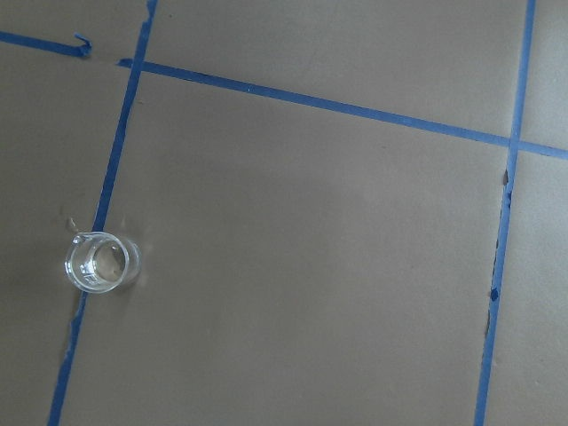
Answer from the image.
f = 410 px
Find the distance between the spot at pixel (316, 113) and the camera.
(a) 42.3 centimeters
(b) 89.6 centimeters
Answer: a
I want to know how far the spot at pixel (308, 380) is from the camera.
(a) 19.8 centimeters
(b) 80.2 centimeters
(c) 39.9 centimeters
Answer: c
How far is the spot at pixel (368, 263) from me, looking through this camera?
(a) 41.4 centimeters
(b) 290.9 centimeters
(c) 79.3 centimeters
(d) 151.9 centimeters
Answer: a
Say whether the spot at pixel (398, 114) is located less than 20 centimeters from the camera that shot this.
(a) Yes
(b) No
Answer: b
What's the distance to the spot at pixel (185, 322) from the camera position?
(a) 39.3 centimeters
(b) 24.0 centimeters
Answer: a
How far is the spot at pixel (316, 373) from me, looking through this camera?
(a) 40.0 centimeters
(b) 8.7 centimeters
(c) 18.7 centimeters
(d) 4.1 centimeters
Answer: a
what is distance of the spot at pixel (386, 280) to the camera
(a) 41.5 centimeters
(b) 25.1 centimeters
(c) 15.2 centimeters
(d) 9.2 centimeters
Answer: a
